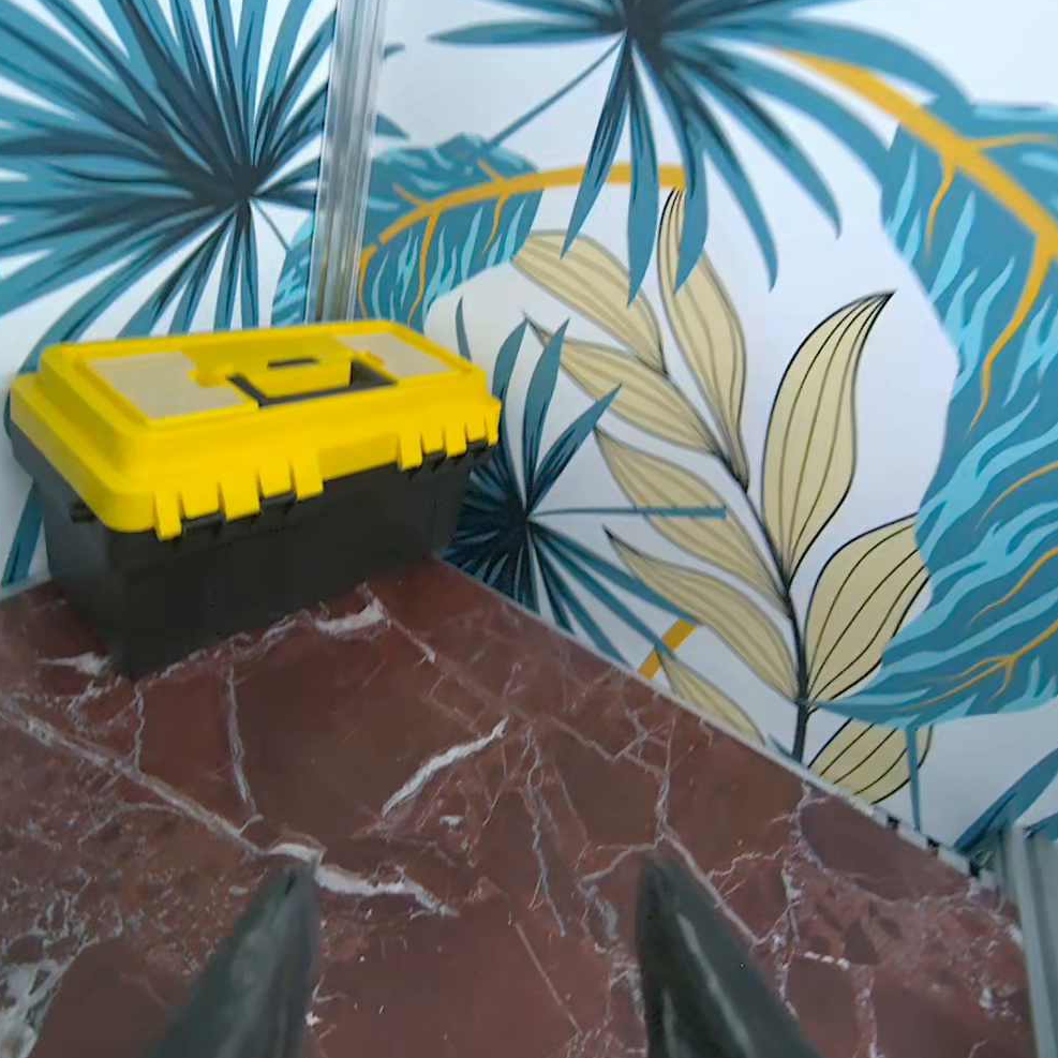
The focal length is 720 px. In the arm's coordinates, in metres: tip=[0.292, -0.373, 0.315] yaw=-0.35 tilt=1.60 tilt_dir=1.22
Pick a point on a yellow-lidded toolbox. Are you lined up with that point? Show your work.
Yellow-lidded toolbox: at (259, 462)
Where the gripper would land if it went straight down: below the picture
Gap right in the picture ≈ -0.111 m
Gap up in the picture ≈ 0.372 m
Picture right, in the arm's axes = (cos(yaw), sin(yaw)) = (cos(-0.35), sin(-0.35)) = (0.939, -0.343)
Picture up, in the arm's axes = (-sin(yaw), cos(yaw)) = (0.343, 0.939)
Move = gap right * picture right + gap up * picture up = -0.111 * (0.939, -0.343) + 0.372 * (0.343, 0.939) = (0.023, 0.387) m
Target = tip + move = (0.292, -0.373) + (0.023, 0.387) = (0.315, 0.014) m
Distance to move = sqrt(0.023^2 + 0.387^2) = 0.388 m
Lined up (within 0.02 m)? 0.388 >= 0.02, so no
